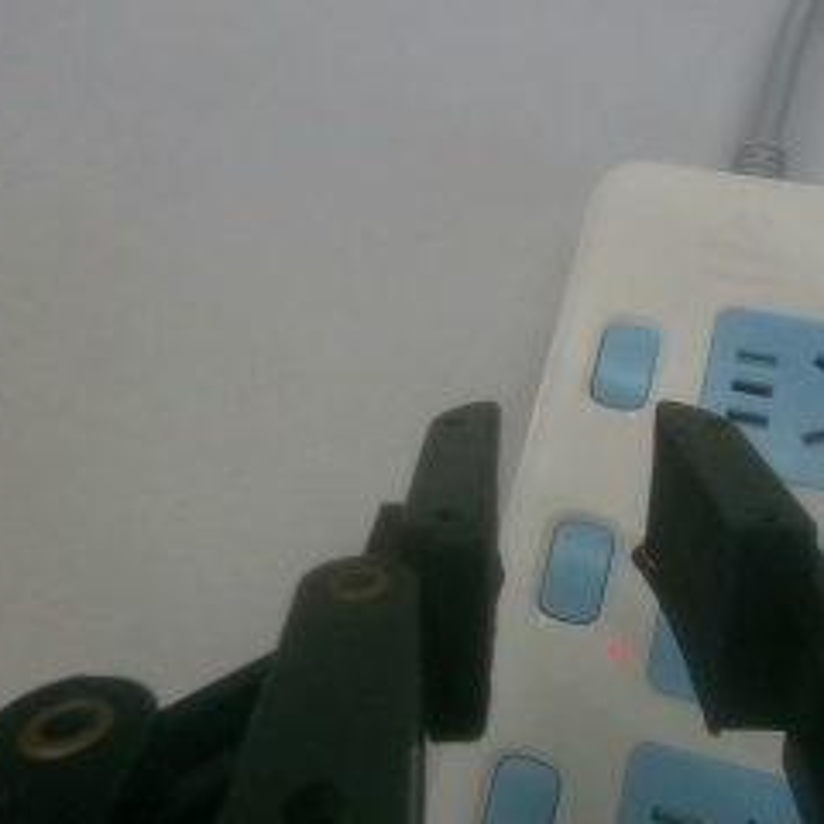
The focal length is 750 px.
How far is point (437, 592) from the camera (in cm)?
7.3
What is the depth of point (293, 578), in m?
0.174
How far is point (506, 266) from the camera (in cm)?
19.6
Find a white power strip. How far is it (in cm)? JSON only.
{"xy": [743, 272], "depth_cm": 15.6}
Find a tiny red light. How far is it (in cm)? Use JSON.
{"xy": [616, 654], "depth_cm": 13.3}
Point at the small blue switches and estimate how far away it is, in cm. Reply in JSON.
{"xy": [575, 571], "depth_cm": 13.8}
